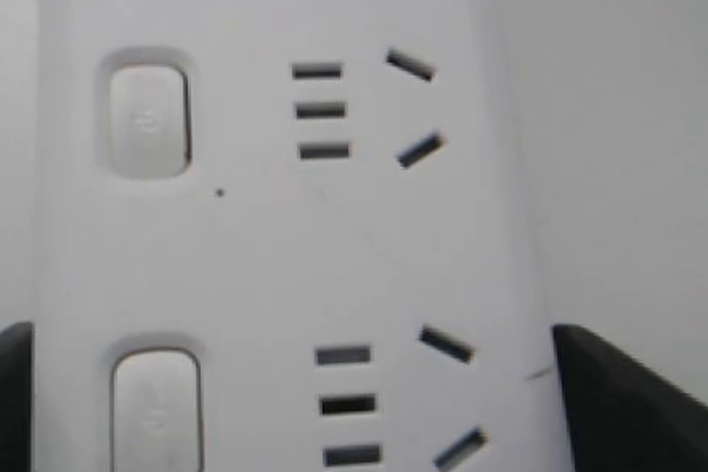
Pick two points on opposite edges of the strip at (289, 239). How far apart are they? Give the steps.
Physical span: about 7.2 cm
Edge pixels: (39, 239), (533, 239)
Apparent span = 533 - 39 = 494 px
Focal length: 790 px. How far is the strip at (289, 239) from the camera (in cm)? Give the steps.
Depth = focal length * physical span / apparent span = 790 * 7.2 / 494 = 11.5 cm
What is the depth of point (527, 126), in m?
0.153
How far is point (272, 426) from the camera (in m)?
0.106
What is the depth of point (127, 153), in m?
0.114
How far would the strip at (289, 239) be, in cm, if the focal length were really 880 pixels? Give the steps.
Depth = focal length * physical span / apparent span = 880 * 7.2 / 494 = 12.8 cm
